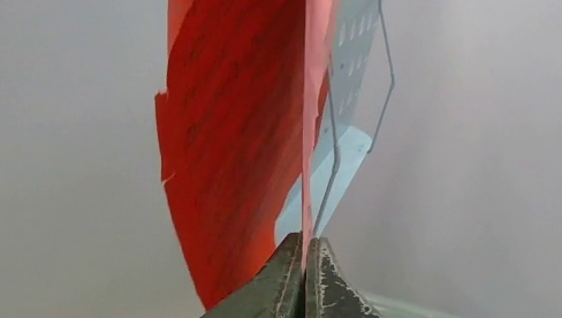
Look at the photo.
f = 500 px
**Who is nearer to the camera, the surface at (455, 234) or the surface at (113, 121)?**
surface at (113, 121)

